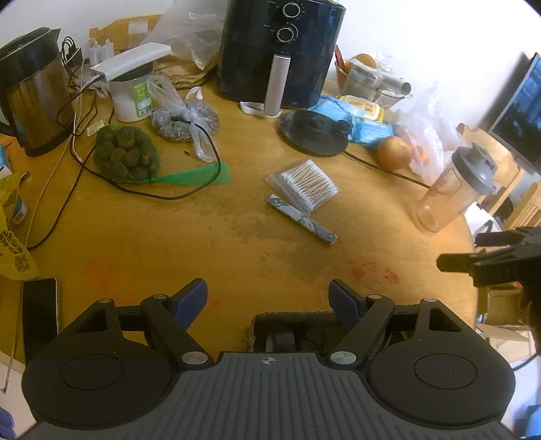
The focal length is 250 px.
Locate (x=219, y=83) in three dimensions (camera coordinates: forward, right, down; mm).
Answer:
(514, -113, -331)

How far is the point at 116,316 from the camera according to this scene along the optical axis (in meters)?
0.08

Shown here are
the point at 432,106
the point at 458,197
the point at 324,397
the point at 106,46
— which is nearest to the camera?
the point at 324,397

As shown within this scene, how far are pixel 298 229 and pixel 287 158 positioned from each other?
153 millimetres

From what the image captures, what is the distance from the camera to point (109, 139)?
35.2 cm

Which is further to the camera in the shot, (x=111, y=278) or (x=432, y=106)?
(x=432, y=106)

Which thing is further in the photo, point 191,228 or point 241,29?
point 241,29

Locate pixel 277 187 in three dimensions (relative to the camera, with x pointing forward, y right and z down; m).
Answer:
(0.406, 0.015, -0.063)

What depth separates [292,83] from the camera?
1.584ft

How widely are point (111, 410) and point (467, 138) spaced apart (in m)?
0.80

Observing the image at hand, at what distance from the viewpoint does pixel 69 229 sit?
0.985 ft

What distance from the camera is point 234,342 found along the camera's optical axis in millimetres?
275

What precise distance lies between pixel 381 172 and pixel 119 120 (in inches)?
22.84

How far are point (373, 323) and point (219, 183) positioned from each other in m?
0.35

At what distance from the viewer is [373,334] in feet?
0.23

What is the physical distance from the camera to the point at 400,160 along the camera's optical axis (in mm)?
461

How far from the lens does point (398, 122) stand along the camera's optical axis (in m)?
0.53

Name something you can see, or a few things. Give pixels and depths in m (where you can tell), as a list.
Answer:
- dark fabric container [298, 320]: 0.239 m
- phone [40, 314]
- green net bag [124, 154]
- clear shaker bottle [453, 189]
- kettle [30, 91]
- black air fryer [280, 50]: 0.405 m
